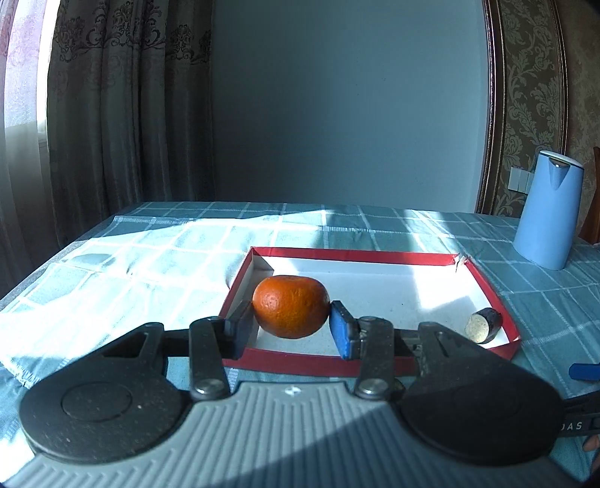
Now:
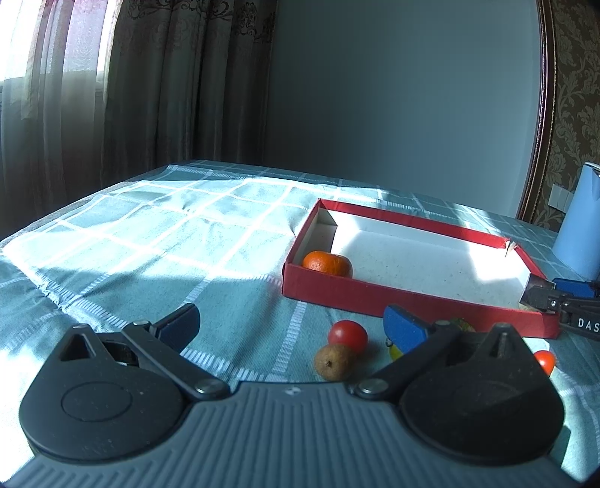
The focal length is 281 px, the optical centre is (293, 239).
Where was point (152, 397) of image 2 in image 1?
on the gripper
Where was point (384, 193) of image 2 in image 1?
[329, 215]
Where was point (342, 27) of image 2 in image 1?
[278, 36]
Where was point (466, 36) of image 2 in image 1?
[407, 29]
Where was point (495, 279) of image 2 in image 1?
[442, 303]
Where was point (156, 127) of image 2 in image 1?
[102, 169]
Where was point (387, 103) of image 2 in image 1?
[331, 109]
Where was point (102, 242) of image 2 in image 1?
[59, 321]
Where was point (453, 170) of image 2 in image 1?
[406, 167]
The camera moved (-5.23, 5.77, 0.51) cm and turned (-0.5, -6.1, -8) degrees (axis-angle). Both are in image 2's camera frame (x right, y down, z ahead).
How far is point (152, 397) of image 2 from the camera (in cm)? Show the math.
In image 1: it moves with the camera, so can't triangulate
Depth ≈ 5.2 cm
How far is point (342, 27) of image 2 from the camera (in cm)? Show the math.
In image 1: (278, 36)
Lens distortion: too large to triangulate
Depth ≈ 99.3 cm
